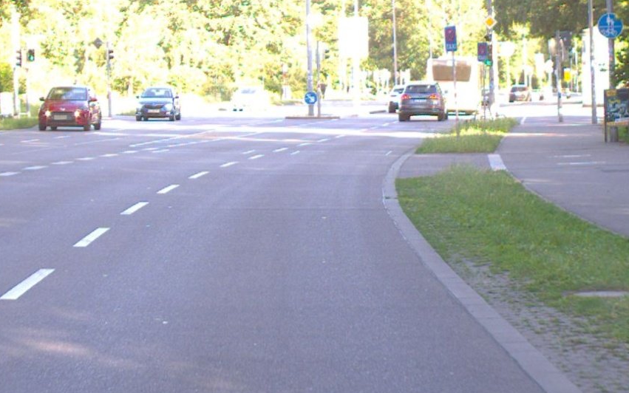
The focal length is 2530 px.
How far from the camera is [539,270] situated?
19839 millimetres

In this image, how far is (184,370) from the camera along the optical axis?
13268mm

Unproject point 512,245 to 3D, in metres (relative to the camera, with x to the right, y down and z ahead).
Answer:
(1.80, 0.44, 23.19)

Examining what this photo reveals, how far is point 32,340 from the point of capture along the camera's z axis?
1464 centimetres

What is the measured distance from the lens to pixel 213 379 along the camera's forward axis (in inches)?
510

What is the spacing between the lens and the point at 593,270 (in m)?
19.4

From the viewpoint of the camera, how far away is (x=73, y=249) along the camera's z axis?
22.8 meters

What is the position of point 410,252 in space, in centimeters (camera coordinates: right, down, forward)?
(86, 50, 2277)

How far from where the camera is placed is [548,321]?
632 inches

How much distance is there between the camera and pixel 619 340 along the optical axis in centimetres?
1484

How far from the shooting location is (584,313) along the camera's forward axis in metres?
16.5

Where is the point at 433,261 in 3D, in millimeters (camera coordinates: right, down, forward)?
(1002, 538, 21382)
